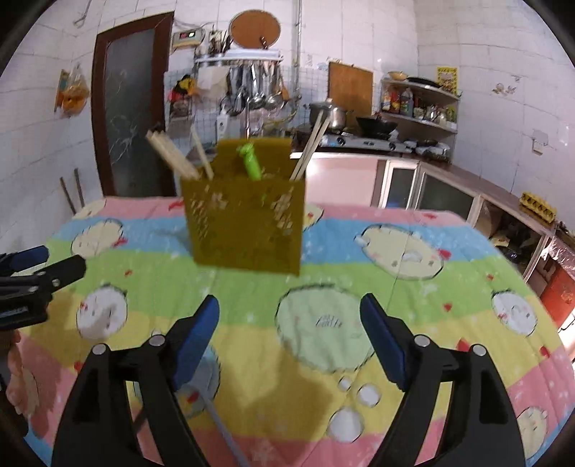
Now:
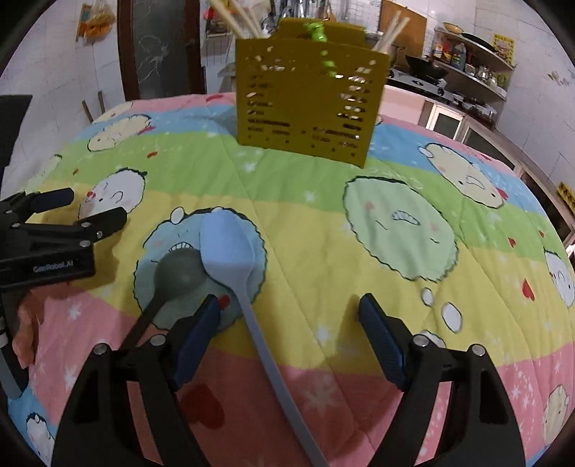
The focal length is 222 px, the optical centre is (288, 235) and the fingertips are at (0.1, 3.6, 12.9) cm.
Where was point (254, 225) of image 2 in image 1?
[210, 344]
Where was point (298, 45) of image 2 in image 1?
[229, 184]
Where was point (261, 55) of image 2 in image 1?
[201, 194]
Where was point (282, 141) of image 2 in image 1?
[230, 262]
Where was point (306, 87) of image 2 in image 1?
[241, 219]
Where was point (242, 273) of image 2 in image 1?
[204, 380]
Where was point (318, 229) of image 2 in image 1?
[256, 343]
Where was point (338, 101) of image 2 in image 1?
[267, 228]
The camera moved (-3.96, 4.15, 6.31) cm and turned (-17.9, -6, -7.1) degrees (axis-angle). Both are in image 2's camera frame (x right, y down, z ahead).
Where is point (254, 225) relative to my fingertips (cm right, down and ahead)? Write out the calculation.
In image 1: (210, 344)
Lens distortion: too large to triangulate
Estimated depth: about 15.8 cm
Right of the camera = (x - centre x) * depth / focal length = (254 - 288) * 15.8 / 222 = -2.4 cm
Down from the camera = (y - centre y) * depth / focal length = (225 - 235) * 15.8 / 222 = -0.7 cm
Offset = (right, down, depth) - fingertips = (-2.4, -0.7, 15.8) - (0.1, 3.6, 12.9) = (-2.5, -4.3, 2.9) cm
Between the fingers? no
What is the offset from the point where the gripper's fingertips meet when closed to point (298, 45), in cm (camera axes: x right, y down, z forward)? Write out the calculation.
In image 1: (229, 184)
Lens distortion: too large to triangulate
Estimated depth: about 14.8 cm
Right of the camera: about 1.0 cm
Down from the camera: about -17.6 cm
Offset = (right, down, depth) - fingertips = (1.0, -17.6, 14.8) - (0.1, 3.6, 12.9) = (0.9, -21.2, 1.9) cm
Between the fingers? no
